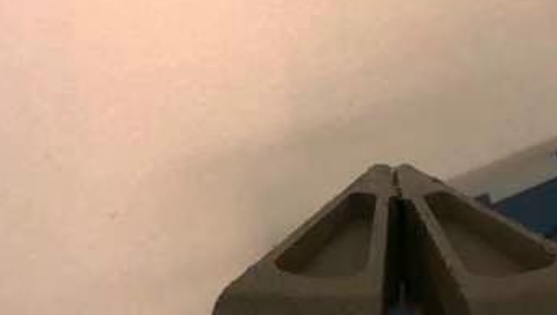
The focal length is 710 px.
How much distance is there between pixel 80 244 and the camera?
411 millimetres

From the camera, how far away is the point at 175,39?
0.42 metres

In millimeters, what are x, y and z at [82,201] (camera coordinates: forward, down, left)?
(415, 23, 108)

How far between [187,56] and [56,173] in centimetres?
9.9

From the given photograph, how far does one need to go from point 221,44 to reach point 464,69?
146 mm

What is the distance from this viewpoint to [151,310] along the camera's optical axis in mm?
404

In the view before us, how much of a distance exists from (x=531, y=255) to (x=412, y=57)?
0.33 metres

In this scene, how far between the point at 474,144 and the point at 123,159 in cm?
20.2

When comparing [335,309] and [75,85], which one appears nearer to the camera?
[335,309]

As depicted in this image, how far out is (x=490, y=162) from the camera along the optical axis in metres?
0.41

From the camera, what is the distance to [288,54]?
420 mm

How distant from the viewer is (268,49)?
0.42 m

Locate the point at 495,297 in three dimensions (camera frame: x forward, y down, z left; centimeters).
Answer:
(8.4, 1.7, -2.6)

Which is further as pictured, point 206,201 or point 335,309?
point 206,201

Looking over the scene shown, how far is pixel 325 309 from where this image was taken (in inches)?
3.27

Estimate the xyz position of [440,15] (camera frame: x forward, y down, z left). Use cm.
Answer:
(41.9, -8.7, -9.9)

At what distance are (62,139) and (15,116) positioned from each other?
31mm

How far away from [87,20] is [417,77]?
0.657 feet

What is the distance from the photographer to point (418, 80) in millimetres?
414

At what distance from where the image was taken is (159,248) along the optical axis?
40.8 cm
